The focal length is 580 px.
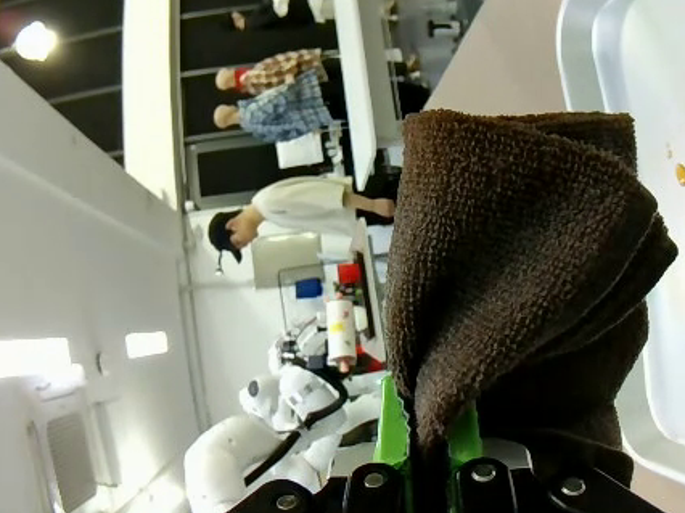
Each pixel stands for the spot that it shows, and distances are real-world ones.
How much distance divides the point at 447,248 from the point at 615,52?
1.145 ft

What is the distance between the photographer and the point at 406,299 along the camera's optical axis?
0.421 ft

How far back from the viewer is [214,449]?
3.451 ft

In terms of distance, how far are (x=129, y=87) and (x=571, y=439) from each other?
5802 millimetres

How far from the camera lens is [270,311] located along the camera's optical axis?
534.3 centimetres

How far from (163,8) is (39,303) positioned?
362.1 cm

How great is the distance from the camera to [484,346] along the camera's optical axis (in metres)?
0.116

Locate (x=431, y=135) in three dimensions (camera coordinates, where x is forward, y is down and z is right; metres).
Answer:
(0.124, -0.026, 0.019)

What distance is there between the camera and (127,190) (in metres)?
4.568

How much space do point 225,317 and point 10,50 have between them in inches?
134.65

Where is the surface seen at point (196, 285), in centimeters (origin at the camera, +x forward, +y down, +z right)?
(537.2, 27.2, -136.0)

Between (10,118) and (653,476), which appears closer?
(653,476)

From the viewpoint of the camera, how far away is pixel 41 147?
3.089m

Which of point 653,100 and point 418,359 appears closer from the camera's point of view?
point 418,359

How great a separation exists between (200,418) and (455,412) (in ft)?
18.238

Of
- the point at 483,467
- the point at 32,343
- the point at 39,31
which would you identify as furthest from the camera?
the point at 39,31

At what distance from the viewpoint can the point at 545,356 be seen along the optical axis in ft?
0.414

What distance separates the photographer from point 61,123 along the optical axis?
3.393m

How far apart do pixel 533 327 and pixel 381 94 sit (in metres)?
2.002

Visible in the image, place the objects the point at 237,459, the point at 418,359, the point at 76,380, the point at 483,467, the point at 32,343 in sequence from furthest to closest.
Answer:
the point at 76,380 → the point at 32,343 → the point at 237,459 → the point at 418,359 → the point at 483,467

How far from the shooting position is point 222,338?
17.541 ft

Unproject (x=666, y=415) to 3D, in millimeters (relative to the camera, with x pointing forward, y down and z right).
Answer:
(367, 118, 230)

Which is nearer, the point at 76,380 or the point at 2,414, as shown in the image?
the point at 2,414
